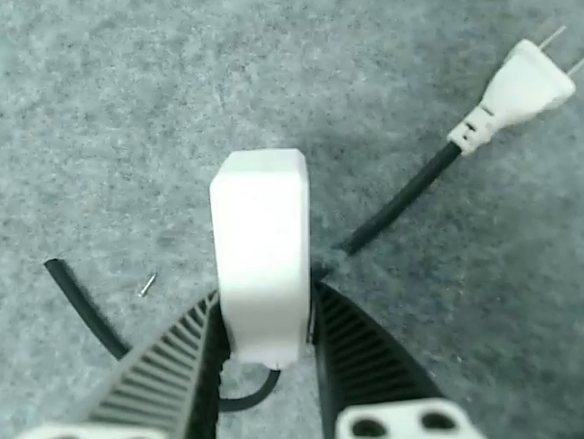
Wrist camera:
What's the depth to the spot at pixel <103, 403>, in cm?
7.9 cm

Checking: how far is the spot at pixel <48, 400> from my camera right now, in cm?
16.2 cm

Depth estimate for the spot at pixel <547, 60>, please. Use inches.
5.5 in

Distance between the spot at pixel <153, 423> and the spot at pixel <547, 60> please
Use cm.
15.0 cm

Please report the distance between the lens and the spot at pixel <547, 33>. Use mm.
154 mm

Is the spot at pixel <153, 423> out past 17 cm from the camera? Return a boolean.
false

